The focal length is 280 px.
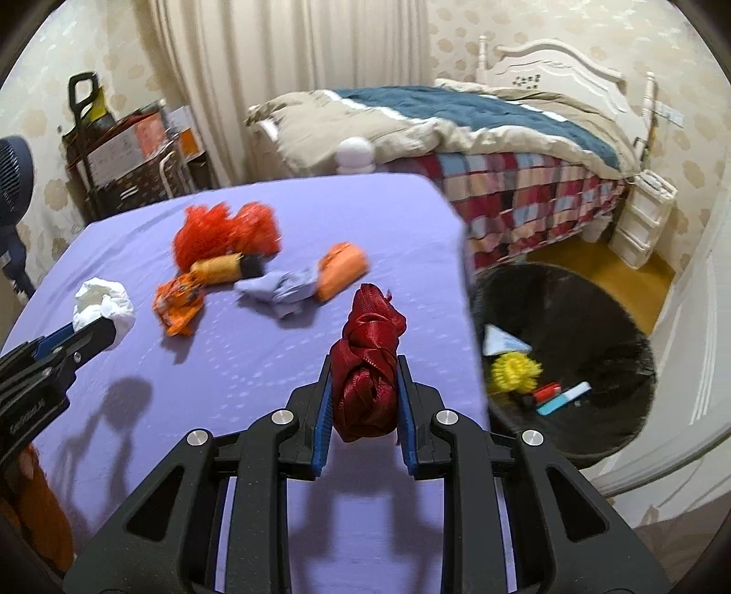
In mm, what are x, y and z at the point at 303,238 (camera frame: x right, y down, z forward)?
(-63, -56, 271)

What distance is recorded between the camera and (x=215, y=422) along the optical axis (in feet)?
0.461

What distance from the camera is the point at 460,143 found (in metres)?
0.492

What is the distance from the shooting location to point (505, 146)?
1.806ft

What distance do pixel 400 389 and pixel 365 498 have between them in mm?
69

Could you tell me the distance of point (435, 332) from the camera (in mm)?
178

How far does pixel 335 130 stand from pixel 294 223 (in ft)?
1.068

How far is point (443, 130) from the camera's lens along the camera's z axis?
1.499 feet

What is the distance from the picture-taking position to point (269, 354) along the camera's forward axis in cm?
17.6

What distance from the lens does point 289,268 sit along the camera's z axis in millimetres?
239

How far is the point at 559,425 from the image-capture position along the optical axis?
26.7 centimetres

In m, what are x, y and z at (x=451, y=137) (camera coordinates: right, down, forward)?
(0.168, -0.311, 0.477)

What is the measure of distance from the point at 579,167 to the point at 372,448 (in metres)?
1.121

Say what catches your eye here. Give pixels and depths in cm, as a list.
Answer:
- orange wrapper (178, 306): 17.5 cm
- orange packet (342, 270): 21.2 cm
- purple table (256, 379): 16.2 cm
- small bottle (219, 270): 21.8 cm
- black-lined trash bin (594, 320): 30.3 cm
- pale crumpled cloth (283, 288): 18.9 cm

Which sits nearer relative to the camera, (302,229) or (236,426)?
(236,426)

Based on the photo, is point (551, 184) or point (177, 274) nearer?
point (177, 274)

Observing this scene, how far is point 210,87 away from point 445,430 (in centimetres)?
208.5

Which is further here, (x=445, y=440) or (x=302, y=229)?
(x=302, y=229)
